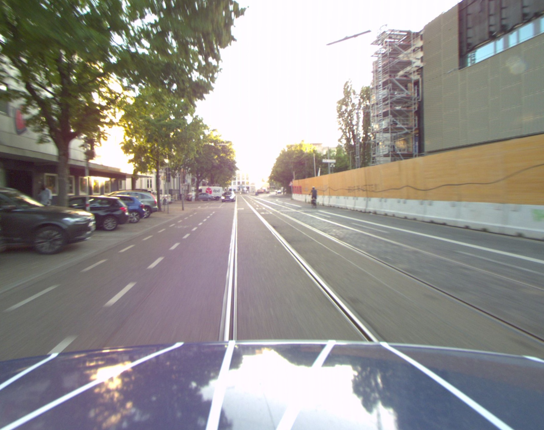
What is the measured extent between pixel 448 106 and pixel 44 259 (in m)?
36.3

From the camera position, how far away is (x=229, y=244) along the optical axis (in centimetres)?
901

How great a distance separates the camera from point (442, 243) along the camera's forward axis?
379 inches

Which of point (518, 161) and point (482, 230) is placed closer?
point (518, 161)

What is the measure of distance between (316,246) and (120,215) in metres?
8.08

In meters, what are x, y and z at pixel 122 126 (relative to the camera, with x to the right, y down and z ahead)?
(-8.08, -4.73, 14.55)

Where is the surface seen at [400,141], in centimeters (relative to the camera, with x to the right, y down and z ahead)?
(1413, -847, 3527)

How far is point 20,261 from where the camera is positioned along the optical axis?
263 inches

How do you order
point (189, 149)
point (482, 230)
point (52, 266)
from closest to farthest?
point (52, 266), point (482, 230), point (189, 149)

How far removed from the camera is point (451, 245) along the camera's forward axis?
9383 mm

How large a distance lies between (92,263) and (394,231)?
1066cm

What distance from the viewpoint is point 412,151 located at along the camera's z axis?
118 feet

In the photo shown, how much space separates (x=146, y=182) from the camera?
4144 centimetres

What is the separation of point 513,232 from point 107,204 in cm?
1441

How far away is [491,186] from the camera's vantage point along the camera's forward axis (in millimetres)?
11199

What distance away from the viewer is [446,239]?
411 inches

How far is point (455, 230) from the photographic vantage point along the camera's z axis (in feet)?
41.8

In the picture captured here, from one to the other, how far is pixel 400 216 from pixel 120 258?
1397cm

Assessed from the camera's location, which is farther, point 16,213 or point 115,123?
point 115,123

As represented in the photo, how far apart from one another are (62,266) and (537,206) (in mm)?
13087

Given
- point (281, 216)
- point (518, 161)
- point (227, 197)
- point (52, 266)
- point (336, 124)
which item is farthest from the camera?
point (336, 124)

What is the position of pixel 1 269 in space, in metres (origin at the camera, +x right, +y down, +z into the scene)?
(-6.05, 1.24, 5.91)

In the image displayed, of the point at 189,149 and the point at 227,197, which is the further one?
the point at 227,197
